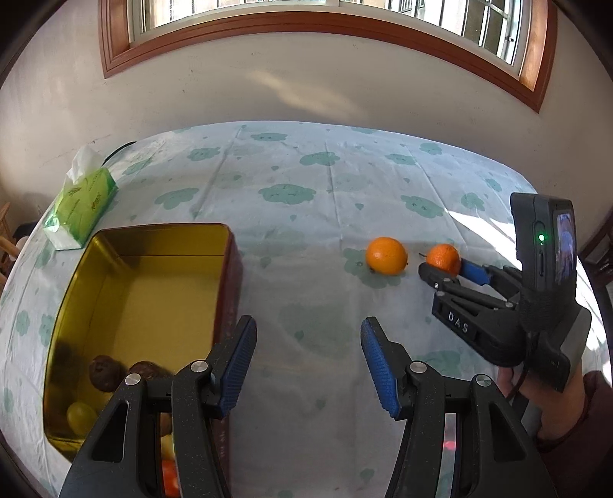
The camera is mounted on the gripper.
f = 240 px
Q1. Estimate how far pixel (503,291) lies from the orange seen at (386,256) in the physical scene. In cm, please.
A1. The distance from the orange seen at (386,256) to pixel (503,291) is 12.5 cm.

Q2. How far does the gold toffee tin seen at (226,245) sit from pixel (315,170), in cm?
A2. The distance separating pixel (315,170) and the gold toffee tin seen at (226,245) is roughly 20.7 cm.

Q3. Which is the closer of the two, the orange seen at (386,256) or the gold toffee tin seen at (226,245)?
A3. Of the two, the orange seen at (386,256) and the gold toffee tin seen at (226,245), the one nearest the camera is the gold toffee tin.

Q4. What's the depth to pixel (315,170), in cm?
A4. From where the picture was taken, pixel (315,170) is about 32.8 cm away.

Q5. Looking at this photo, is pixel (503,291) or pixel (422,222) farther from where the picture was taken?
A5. Between pixel (503,291) and pixel (422,222), the one lying at greater depth is pixel (422,222).

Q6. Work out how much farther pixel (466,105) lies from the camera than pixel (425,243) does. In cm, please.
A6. Pixel (466,105) sits deeper in the scene than pixel (425,243), by 23.8 cm.

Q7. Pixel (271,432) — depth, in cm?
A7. Relative to the camera, pixel (271,432) sits at a depth of 13.8 cm.

